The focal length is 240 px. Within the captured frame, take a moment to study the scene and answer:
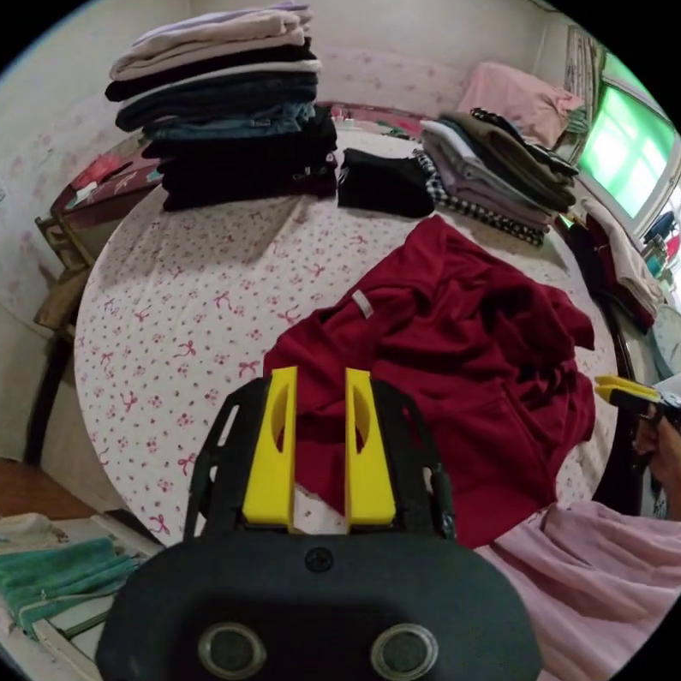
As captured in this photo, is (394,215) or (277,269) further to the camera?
(394,215)

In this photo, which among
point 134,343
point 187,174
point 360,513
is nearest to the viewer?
point 360,513

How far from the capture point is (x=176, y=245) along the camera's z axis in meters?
0.321

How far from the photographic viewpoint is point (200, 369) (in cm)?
22.7

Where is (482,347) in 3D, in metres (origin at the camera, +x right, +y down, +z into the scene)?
(0.165, 0.004, 0.255)

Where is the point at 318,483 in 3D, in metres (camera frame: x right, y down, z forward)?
(-0.018, 0.123, 0.184)

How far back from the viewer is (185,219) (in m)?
0.357

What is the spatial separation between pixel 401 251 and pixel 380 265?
43 millimetres

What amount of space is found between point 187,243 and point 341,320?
0.952 feet

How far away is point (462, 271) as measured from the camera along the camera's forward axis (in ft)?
1.068

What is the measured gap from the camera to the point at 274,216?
1.203ft

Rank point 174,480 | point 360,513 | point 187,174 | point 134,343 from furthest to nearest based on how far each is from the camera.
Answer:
point 187,174 → point 134,343 → point 174,480 → point 360,513

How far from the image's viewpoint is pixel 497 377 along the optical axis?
239mm

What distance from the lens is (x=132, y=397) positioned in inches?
7.92

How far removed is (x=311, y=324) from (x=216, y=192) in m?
0.341

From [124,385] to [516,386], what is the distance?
457 millimetres

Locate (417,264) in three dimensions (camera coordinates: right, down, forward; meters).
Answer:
(0.104, -0.104, 0.313)

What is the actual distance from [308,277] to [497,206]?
0.435 meters

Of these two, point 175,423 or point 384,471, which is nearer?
point 384,471

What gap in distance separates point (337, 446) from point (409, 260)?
25.1 centimetres

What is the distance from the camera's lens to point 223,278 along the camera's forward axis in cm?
29.1

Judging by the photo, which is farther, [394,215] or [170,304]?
[394,215]

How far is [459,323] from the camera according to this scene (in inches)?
10.39
